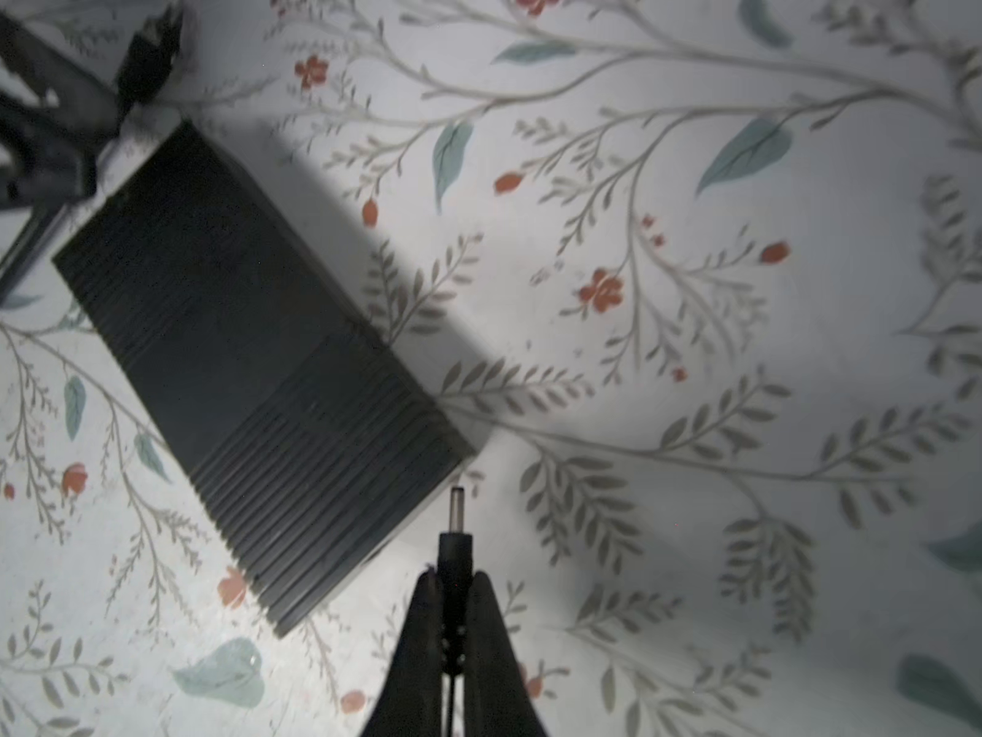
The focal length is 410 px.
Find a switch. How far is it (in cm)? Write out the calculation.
Pixel: (244, 357)
Edge pixels: (163, 438), (336, 294)
Span in pixels = √((336 − 163)² + (438 − 294)²) = 225 px
True span ≈ 6.6 cm
Depth = focal length × true span ÷ span in pixels = 410 × 6.6 ÷ 225 = 12.0 cm
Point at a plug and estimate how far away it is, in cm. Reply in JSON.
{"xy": [454, 545], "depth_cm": 8.9}
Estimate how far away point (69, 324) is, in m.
0.168
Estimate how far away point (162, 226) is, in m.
0.133
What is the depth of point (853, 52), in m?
0.129
